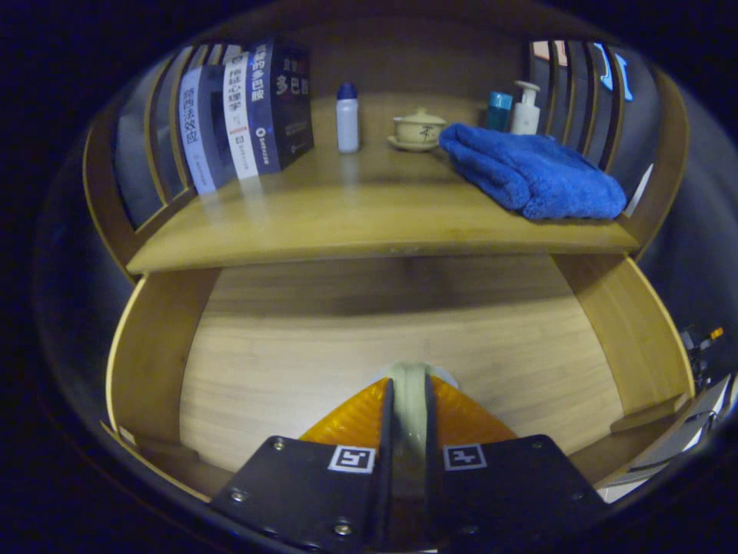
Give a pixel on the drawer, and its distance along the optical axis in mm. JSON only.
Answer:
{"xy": [390, 338], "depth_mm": 234}

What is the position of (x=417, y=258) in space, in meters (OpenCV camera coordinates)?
(0.060, -0.027, 0.314)

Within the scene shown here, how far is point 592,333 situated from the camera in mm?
203

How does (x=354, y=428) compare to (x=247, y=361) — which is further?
(x=247, y=361)

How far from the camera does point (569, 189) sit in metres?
0.139

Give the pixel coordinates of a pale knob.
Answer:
(412, 378)

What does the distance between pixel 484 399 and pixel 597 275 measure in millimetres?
210

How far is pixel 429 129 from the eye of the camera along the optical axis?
0.926 ft

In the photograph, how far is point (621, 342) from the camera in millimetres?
155

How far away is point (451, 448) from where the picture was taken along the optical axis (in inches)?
2.35

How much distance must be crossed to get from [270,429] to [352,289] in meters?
0.191

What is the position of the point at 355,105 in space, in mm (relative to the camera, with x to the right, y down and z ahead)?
(-33, -273, 270)

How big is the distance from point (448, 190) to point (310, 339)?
0.693 feet

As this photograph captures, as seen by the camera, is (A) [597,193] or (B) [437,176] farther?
(B) [437,176]

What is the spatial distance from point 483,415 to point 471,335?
0.150 metres

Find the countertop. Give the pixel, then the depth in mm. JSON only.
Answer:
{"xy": [344, 223], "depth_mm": 177}

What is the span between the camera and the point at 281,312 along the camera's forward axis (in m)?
0.268

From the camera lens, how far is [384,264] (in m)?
0.310

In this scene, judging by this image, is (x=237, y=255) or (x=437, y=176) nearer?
(x=237, y=255)

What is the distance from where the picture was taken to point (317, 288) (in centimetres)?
28.9
